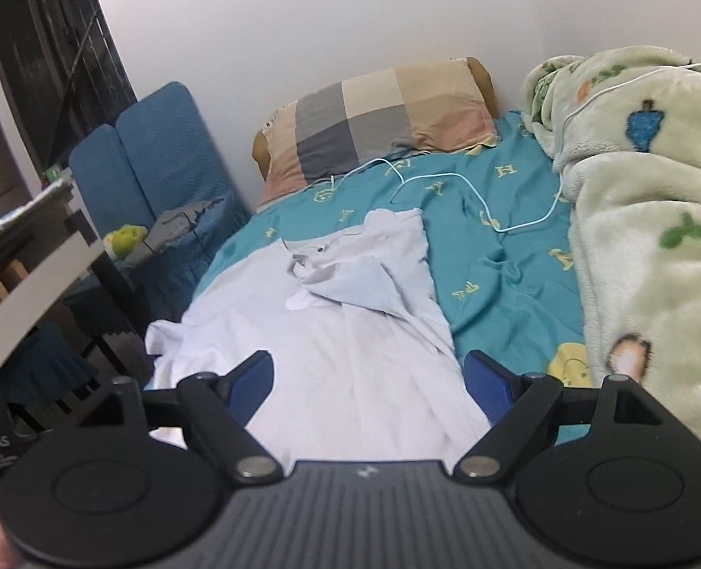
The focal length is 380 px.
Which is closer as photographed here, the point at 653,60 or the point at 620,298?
the point at 620,298

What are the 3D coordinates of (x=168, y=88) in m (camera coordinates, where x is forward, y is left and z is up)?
(1.227, 0.723, 0.752)

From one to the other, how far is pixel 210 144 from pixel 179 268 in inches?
21.18

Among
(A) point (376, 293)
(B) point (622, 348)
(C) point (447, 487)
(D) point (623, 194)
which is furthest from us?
(A) point (376, 293)

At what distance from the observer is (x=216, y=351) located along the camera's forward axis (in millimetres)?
537

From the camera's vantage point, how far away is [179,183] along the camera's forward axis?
138.5cm

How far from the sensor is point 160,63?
119.0cm

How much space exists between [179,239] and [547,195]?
3.365 ft

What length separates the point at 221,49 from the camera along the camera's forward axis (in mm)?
1164

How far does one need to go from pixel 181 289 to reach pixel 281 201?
49.8 centimetres

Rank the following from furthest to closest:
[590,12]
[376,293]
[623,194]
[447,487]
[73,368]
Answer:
[73,368], [590,12], [376,293], [623,194], [447,487]

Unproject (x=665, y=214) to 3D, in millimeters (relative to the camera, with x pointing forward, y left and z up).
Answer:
(218, -244, 51)

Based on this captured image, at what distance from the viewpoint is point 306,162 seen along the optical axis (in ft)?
3.51

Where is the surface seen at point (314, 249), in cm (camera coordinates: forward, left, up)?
(69.2, 6.6, 6.4)

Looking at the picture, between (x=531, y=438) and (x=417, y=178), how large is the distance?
80.6cm

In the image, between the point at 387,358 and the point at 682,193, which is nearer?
the point at 682,193

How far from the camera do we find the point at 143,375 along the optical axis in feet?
4.52

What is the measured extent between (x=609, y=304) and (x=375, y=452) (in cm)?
22.3

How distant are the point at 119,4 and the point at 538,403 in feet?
5.89

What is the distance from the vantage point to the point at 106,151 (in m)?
1.27

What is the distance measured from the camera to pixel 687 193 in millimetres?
211

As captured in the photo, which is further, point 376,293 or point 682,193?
point 376,293

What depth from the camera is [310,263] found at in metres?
0.62
